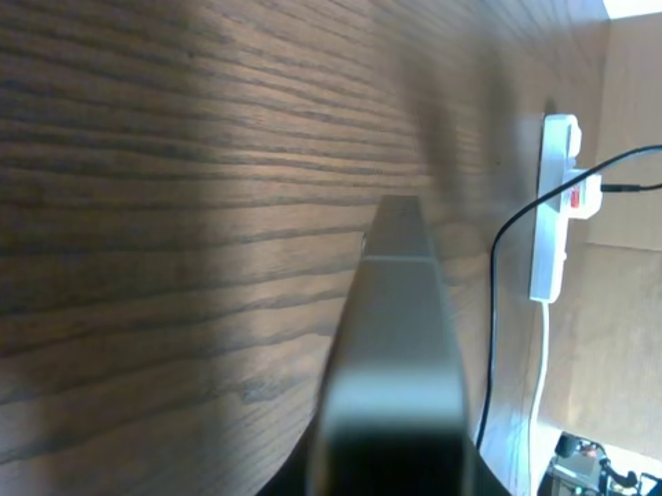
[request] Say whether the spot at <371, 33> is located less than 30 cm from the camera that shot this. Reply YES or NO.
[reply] YES
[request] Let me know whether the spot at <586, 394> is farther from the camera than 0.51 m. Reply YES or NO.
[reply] YES
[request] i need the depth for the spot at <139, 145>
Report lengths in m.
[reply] 0.122 m
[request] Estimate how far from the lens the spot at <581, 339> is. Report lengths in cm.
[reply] 86.6 cm
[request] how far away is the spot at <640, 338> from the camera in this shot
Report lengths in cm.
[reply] 79.3 cm
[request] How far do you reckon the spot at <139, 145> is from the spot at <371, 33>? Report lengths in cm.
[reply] 12.1 cm
